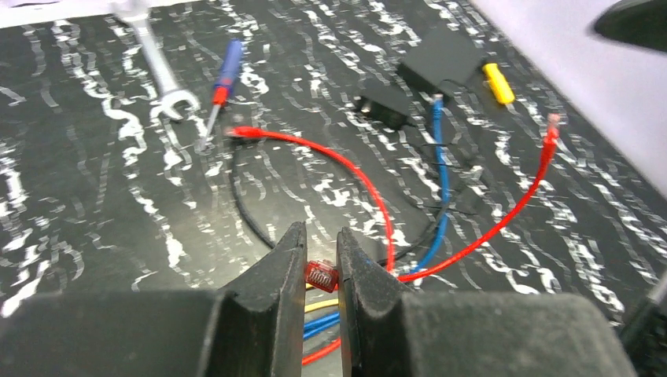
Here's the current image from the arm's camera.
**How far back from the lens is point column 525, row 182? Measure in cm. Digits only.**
50.9

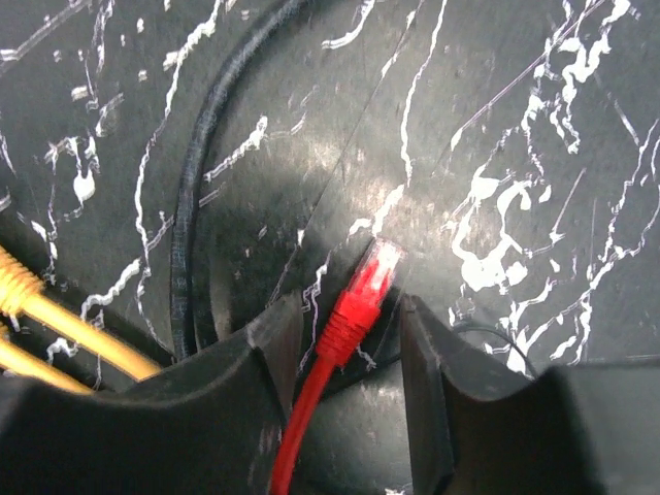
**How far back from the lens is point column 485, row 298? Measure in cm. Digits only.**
15.8

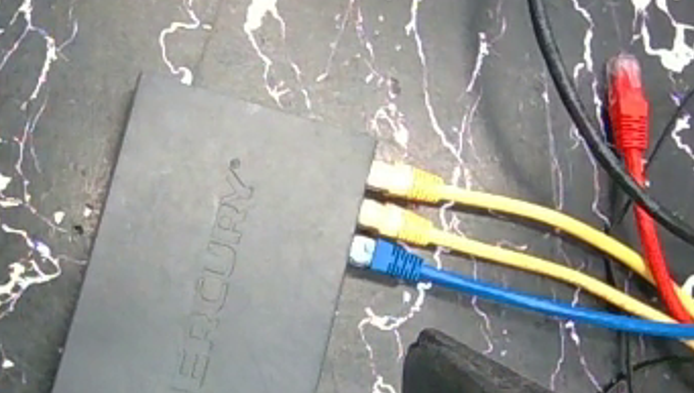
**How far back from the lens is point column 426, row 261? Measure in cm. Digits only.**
39.1

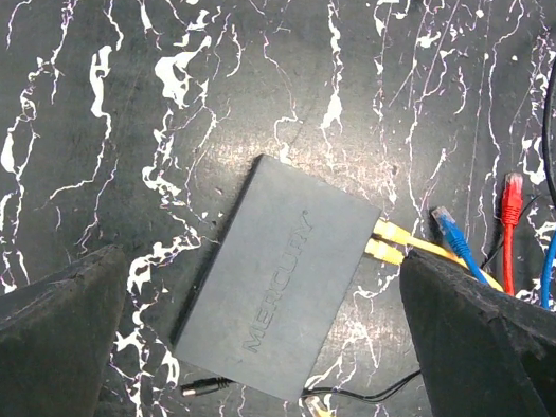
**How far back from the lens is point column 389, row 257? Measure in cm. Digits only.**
35.7

